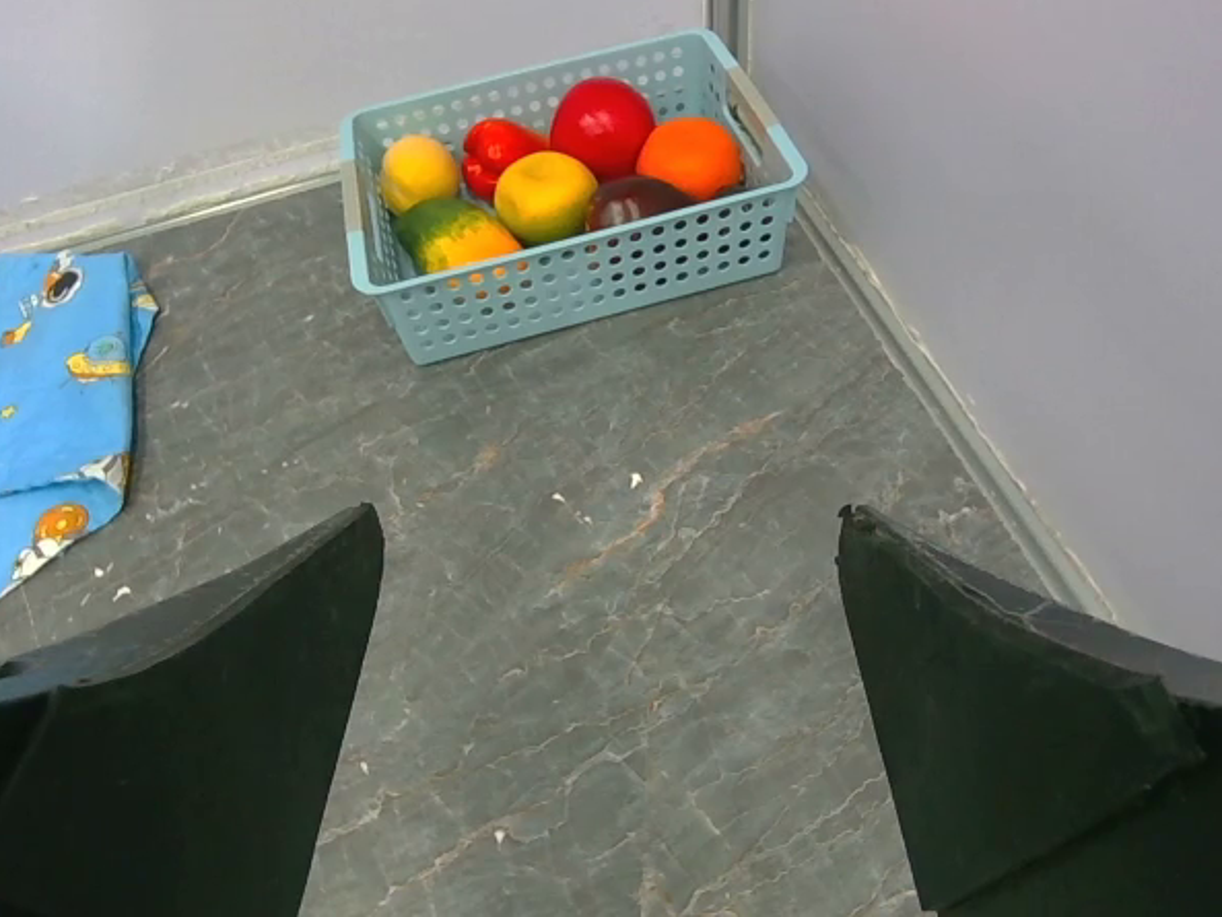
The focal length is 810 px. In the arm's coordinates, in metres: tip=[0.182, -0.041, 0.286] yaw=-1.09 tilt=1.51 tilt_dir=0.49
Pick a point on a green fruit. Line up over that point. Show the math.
Green fruit: at (444, 235)
Where the gripper would land: (684, 807)
Offset right in the image ≈ -0.143 m
Offset up in the image ≈ 0.351 m
Image right, in the arm's axes = (cos(yaw), sin(yaw)) = (cos(-1.09), sin(-1.09)) = (0.462, -0.887)
Image up, in the arm's axes = (-sin(yaw), cos(yaw)) = (0.887, 0.462)
Move = offset right × image right + offset up × image up = -0.143 × (0.462, -0.887) + 0.351 × (0.887, 0.462) = (0.245, 0.289) m
New position = tip + move = (0.182, -0.041) + (0.245, 0.289) = (0.427, 0.248) m
Distance to move = √(0.245² + 0.289²) = 0.379 m
Lined up before the move (within 0.02 m)? 0.379 ≥ 0.02, so no
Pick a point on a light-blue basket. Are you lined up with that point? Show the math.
Light-blue basket: at (540, 289)
Where the gripper would land: (684, 807)
Offset right in the image ≈ -0.075 m
Offset up in the image ≈ 0.303 m
Image right, in the arm's axes = (cos(yaw), sin(yaw)) = (cos(-1.09), sin(-1.09)) = (0.462, -0.887)
Image up, in the arm's axes = (-sin(yaw), cos(yaw)) = (0.887, 0.462)
Move = offset right × image right + offset up × image up = -0.075 × (0.462, -0.887) + 0.303 × (0.887, 0.462) = (0.234, 0.207) m
New position = tip + move = (0.182, -0.041) + (0.234, 0.207) = (0.416, 0.166) m
Distance to move = √(0.234² + 0.207²) = 0.312 m
Lined up (within 0.02 m)? 0.312 ≥ 0.02, so no
